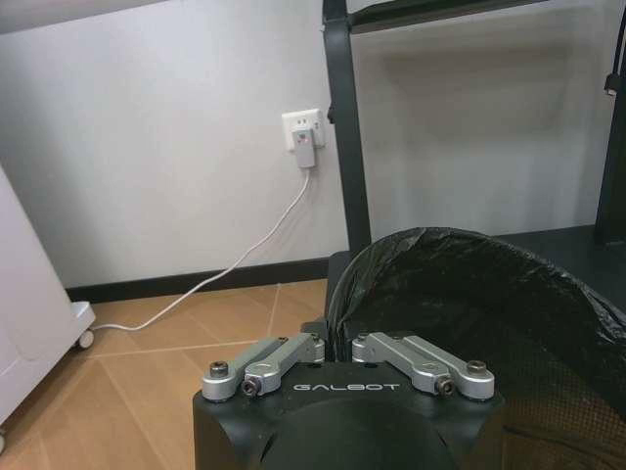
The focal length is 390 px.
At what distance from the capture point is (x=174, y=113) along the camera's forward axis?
0.870 m

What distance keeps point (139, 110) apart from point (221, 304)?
508 mm

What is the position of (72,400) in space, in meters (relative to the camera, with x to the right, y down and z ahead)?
(-0.487, 0.322, 0.767)

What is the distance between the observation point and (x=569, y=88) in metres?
0.808

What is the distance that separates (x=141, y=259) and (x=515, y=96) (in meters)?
1.006

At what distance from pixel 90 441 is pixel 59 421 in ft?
0.339

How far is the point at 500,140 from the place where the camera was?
2.830 ft

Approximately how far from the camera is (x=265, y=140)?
888 mm

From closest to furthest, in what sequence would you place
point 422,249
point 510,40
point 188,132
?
1. point 422,249
2. point 510,40
3. point 188,132

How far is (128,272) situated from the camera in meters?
1.069

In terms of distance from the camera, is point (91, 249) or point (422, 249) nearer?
point (422, 249)

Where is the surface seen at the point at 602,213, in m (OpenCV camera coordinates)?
(0.604, -0.058, 0.795)

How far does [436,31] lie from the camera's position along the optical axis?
2.538 ft

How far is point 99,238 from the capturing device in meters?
1.024

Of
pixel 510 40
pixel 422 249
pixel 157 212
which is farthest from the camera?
pixel 157 212

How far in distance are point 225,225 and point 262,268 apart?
0.152 meters

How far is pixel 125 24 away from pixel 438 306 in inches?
33.80

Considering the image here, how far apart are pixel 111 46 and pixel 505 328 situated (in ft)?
3.015

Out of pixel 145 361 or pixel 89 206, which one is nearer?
pixel 145 361

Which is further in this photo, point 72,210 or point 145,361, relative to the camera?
point 72,210

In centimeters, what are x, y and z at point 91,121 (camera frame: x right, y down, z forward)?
(-51.9, -27.9, 88.6)

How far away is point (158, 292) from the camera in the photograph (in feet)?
3.543

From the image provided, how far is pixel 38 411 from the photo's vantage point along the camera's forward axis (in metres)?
0.753
